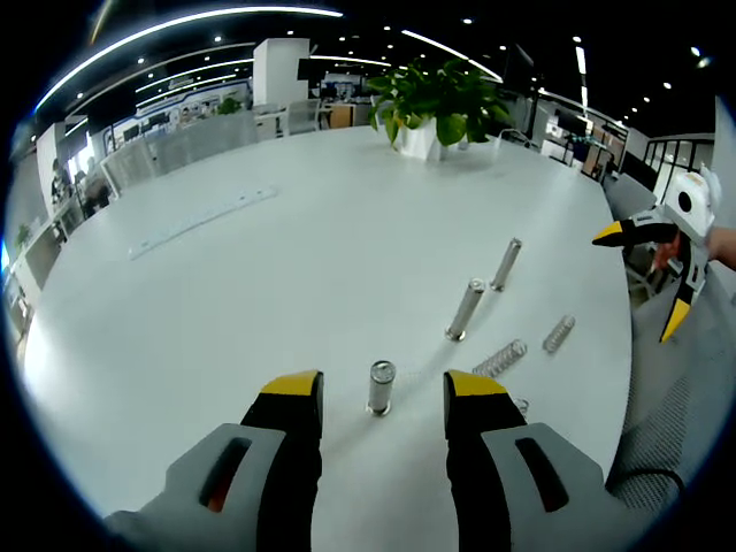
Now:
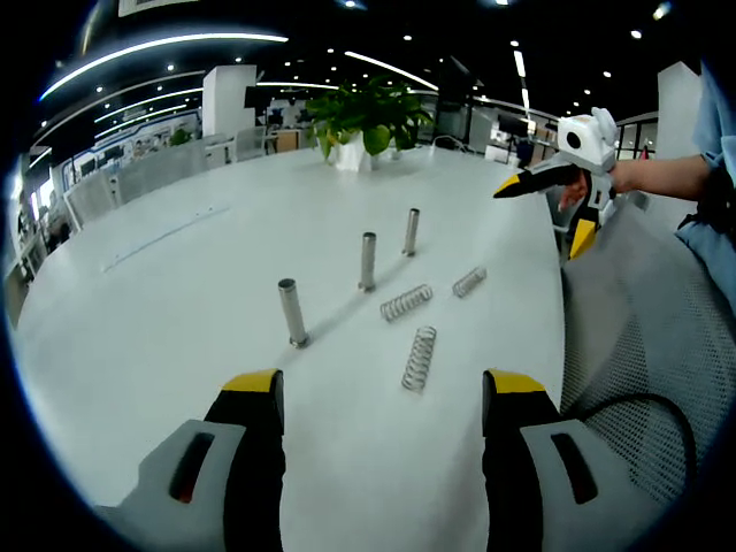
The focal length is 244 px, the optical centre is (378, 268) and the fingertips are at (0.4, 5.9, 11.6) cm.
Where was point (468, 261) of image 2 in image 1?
[554, 307]
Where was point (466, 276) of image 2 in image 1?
[556, 329]
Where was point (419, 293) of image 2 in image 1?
[512, 349]
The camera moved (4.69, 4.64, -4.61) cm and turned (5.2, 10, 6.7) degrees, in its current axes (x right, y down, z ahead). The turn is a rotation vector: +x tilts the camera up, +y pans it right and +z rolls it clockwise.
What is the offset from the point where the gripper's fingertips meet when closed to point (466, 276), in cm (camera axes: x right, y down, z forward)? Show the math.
In image 1: (556, 329)
Lens distortion: too large to triangulate
Depth by eye ~ 24.5 cm
Right of the camera ~ 9.3 cm
Down from the camera ~ 0.8 cm
From the fingertips = (right, down, depth) - fingertips = (9.3, 0.8, 24.5) - (0.4, 5.9, 11.6) = (8.9, -5.1, 12.9) cm
Is that point where the fingertips would close? no
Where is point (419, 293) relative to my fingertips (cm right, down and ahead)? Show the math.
In image 1: (512, 349)
Lens distortion: too large to triangulate
Depth by eye ~ 22.5 cm
Right of the camera = (x - centre x) * depth / focal length = (419 - 378) * 22.5 / 244 = 3.8 cm
Down from the camera = (y - centre y) * depth / focal length = (293 - 268) * 22.5 / 244 = 2.3 cm
From the fingertips = (right, down, depth) - fingertips = (3.8, 2.3, 22.5) - (0.4, 5.9, 11.6) = (3.4, -3.6, 10.9) cm
Is that point where the fingertips would close? no
